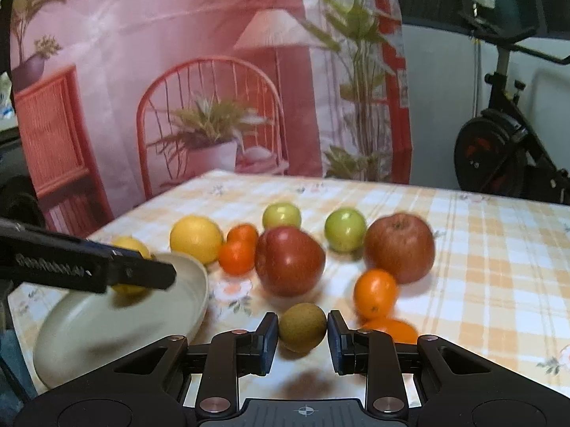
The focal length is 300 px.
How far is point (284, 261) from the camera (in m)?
0.232
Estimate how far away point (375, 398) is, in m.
0.060
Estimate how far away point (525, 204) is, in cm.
36.7
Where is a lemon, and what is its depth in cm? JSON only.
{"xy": [196, 236], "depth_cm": 30.0}
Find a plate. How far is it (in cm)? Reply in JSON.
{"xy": [89, 330], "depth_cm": 23.1}
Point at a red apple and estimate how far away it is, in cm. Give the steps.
Pixel: (288, 259)
Endpoints: (288, 296), (291, 226)
Size in the image = √((291 − 288)² + (296 − 226)²) = 70 px
True size ≈ 5.8 cm
Depth = focal length × true size / size in the image = 300 × 5.8 / 70 = 24.9 cm
